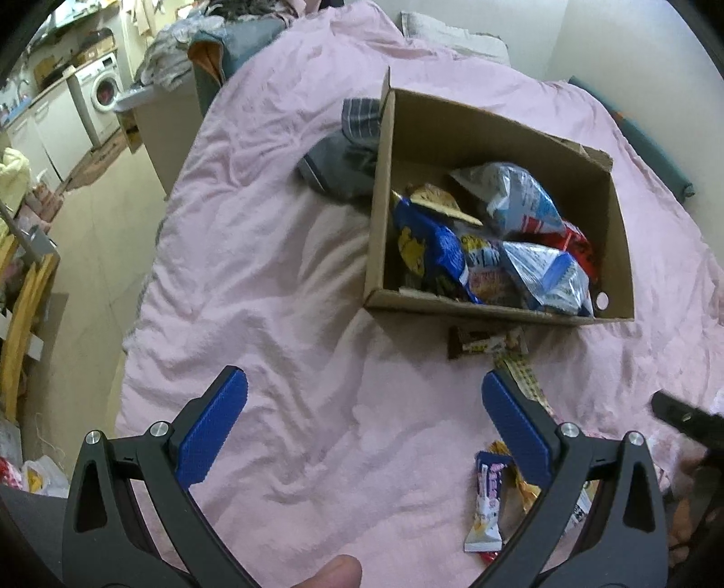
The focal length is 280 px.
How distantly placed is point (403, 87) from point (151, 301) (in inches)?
27.31

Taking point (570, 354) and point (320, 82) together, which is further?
point (320, 82)

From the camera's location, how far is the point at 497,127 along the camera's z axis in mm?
214

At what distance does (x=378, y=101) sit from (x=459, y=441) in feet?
1.521

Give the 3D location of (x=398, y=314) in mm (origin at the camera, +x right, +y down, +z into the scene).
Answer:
(31, 22, 246)

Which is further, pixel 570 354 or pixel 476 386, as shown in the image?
pixel 570 354

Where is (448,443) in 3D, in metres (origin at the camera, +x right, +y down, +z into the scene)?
(0.068, 0.123, 0.192)

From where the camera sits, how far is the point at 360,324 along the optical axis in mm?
238

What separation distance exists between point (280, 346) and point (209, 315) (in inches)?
2.79

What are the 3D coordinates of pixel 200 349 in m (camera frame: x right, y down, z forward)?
(-0.135, 0.049, 0.199)

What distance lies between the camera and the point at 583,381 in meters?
0.224

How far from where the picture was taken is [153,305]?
0.232 meters

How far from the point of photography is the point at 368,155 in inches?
12.06

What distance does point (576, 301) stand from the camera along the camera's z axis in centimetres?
16.6

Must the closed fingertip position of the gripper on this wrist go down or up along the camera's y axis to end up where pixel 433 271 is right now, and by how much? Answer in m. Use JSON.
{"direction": "up", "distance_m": 0.048}

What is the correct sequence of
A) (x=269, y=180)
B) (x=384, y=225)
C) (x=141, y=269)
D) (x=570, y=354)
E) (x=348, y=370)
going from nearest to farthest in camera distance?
(x=384, y=225) < (x=348, y=370) < (x=570, y=354) < (x=269, y=180) < (x=141, y=269)

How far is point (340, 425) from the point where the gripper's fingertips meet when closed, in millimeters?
94

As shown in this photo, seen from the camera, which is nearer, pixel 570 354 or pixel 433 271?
pixel 433 271

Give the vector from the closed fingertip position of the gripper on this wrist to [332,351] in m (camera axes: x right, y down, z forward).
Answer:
(-0.025, 0.014, 0.090)

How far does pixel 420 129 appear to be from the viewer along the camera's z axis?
0.239 m

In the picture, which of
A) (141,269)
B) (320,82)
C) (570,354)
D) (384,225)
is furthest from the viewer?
(141,269)

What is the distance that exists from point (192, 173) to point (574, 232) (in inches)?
17.74

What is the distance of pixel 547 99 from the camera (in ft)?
2.269

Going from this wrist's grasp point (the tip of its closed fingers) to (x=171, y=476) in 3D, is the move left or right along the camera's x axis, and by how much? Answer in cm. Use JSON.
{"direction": "left", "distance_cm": 4.6}

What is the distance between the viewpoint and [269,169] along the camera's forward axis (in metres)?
0.329

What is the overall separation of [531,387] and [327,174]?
0.314 metres

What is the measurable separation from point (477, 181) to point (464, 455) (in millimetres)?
253
